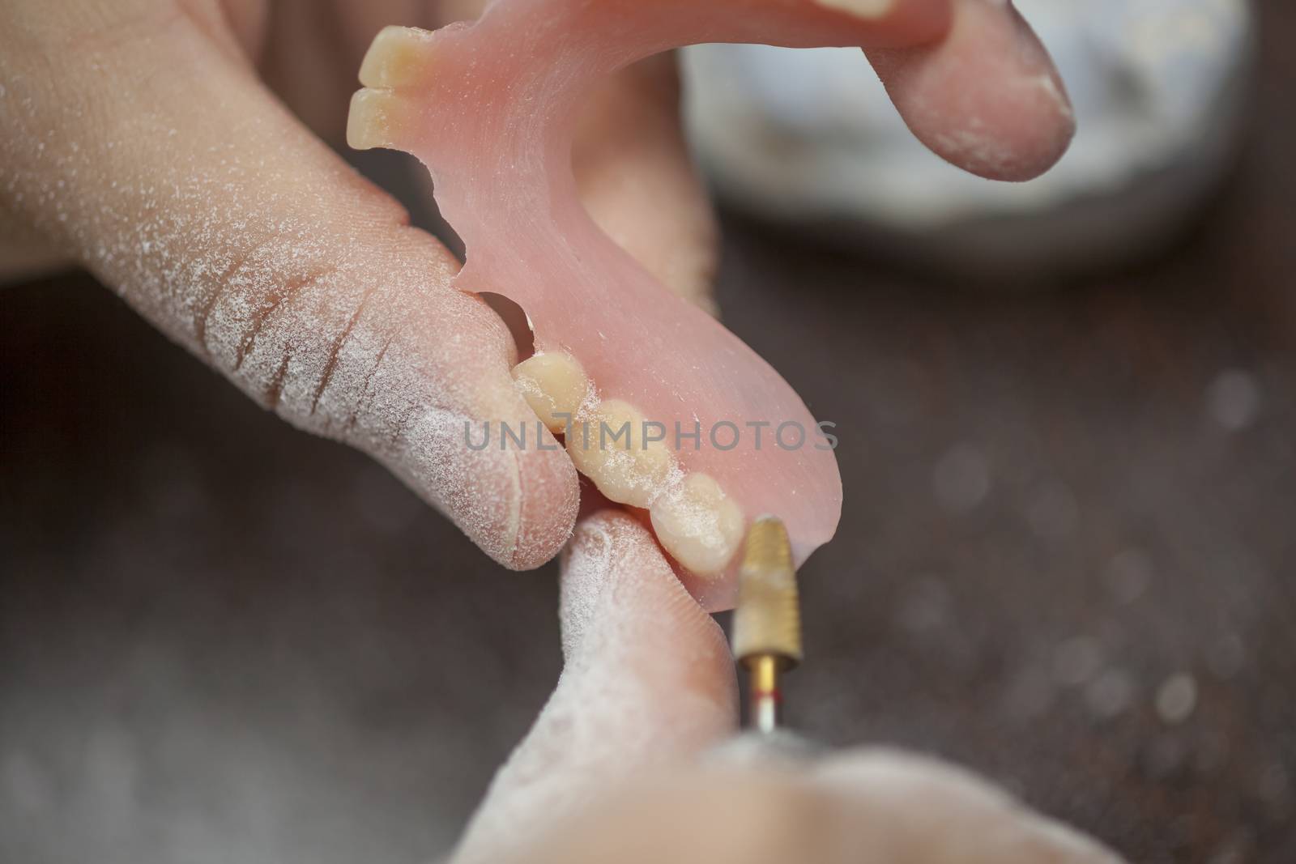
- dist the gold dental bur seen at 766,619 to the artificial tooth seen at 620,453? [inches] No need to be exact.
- about 1 inch
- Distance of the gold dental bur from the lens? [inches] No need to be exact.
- about 6 inches
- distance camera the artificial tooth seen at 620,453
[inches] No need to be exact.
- about 7 inches
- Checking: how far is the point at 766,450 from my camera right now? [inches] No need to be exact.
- about 7 inches
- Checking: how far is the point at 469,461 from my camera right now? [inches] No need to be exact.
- about 6 inches
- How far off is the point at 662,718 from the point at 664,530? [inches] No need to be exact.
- about 1 inch
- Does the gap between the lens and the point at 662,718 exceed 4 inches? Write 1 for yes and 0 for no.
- 1
